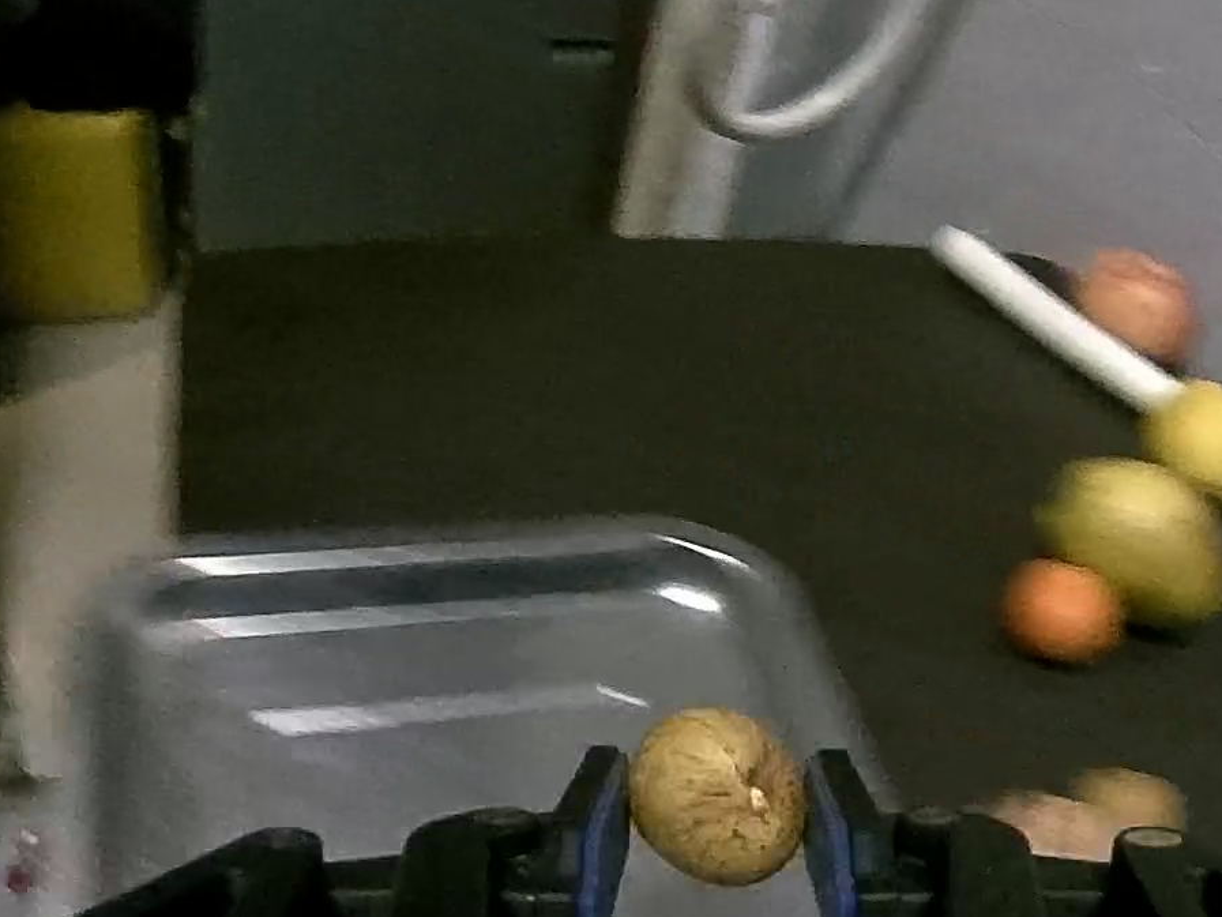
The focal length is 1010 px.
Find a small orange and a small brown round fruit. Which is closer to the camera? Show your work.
Small orange: pixel (1064, 608), depth ~ 31.4 cm
Small brown round fruit: pixel (717, 795), depth ~ 14.6 cm
Compare the depths: 14.6 < 31.4
Closer: small brown round fruit
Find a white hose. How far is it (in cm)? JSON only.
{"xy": [816, 104], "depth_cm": 64.0}
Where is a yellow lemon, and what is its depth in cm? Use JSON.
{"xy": [1207, 438], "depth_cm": 38.4}
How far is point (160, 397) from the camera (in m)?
1.35
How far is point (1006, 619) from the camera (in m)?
0.34
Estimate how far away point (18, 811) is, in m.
0.88
